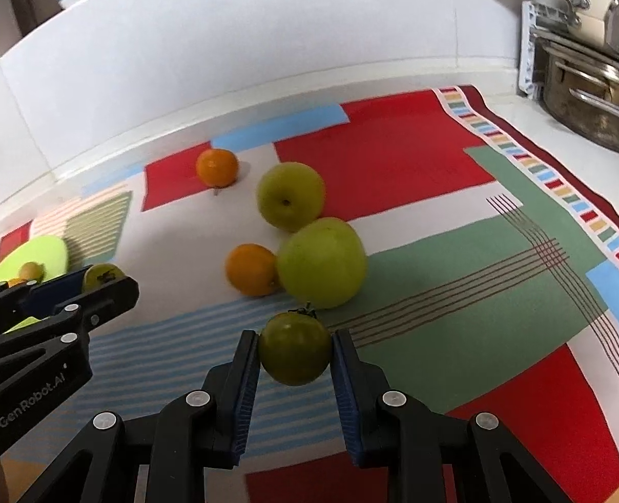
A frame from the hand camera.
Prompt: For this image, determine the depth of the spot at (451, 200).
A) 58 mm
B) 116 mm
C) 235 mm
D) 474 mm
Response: C) 235 mm

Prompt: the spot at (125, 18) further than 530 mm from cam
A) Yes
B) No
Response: B) No

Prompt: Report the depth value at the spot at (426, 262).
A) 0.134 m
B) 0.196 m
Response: B) 0.196 m

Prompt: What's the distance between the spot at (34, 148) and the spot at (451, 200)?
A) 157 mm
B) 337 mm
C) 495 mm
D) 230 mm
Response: C) 495 mm

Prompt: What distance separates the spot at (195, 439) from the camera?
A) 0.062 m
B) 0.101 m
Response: A) 0.062 m

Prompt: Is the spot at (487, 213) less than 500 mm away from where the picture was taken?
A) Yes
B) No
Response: A) Yes

